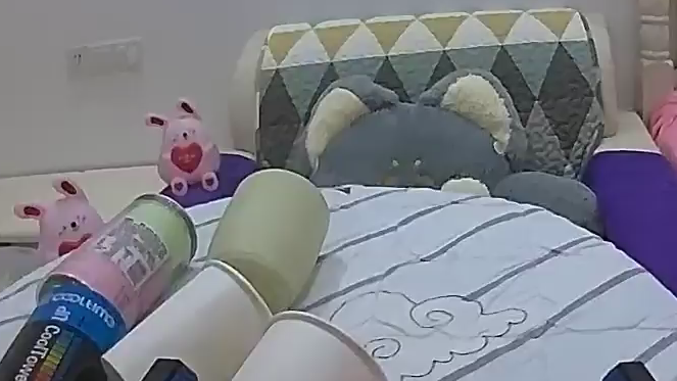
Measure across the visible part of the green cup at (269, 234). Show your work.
Actual span ≈ 7.2 cm
Edge pixels: (226, 211), (317, 260)
Span in pixels = √((317 - 226)² + (260 - 211)²) = 103 px
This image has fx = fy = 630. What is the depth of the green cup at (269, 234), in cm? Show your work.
Distance from the camera = focal length × actual span / span in pixels = 630 × 7.2 / 103 = 44.0 cm
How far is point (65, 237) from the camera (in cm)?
72.3
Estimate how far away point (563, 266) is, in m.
0.436
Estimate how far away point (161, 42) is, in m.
1.385
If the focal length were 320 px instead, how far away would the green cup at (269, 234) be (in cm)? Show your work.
Distance from the camera = focal length × actual span / span in pixels = 320 × 7.2 / 103 = 22.4 cm
